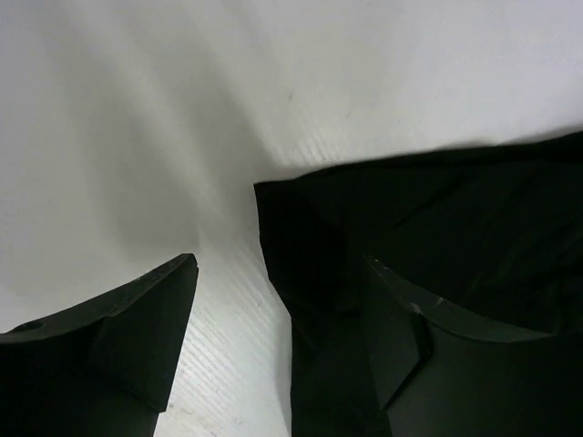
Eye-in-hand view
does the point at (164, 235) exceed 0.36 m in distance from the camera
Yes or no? no
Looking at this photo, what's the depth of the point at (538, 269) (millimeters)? 196 mm
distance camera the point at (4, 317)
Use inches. 6 in
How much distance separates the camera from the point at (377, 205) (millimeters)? 169 mm
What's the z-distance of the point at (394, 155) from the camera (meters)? 0.16 m
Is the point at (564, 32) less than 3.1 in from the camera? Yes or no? no
